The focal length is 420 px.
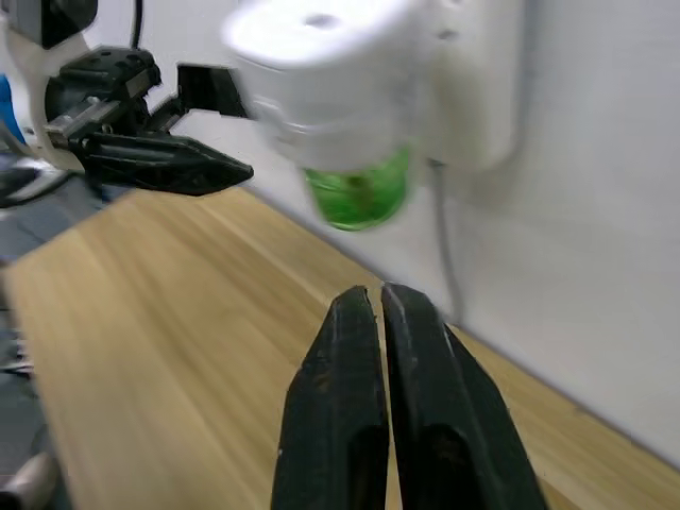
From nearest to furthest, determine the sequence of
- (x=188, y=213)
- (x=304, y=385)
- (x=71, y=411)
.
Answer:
(x=304, y=385) → (x=71, y=411) → (x=188, y=213)

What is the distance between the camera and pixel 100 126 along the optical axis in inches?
7.57

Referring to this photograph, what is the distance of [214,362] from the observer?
388 mm

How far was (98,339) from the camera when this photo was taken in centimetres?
44.3

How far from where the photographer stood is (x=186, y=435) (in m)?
0.345

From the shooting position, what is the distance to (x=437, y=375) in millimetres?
65

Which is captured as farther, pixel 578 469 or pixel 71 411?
pixel 71 411

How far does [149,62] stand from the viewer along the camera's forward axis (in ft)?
0.693

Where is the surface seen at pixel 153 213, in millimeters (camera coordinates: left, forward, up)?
(271, 600, 66)

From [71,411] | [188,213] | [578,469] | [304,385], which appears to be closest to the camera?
[304,385]

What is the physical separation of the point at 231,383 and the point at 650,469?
0.315 m

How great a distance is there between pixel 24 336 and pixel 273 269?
30.0 centimetres

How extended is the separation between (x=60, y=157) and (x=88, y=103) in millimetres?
29

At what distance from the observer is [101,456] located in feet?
1.145

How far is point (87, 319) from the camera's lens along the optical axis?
1.539ft

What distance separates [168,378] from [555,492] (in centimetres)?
32.6

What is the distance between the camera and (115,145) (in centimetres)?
18.8

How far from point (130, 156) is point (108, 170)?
0.048 ft

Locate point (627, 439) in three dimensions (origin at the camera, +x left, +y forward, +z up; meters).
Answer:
(-0.195, 0.278, -0.122)

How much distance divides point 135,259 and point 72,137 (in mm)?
376

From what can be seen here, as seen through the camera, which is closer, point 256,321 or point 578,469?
point 578,469

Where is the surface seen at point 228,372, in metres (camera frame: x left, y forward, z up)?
(0.101, 0.378, -0.104)

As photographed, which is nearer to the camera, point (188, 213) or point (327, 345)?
point (327, 345)
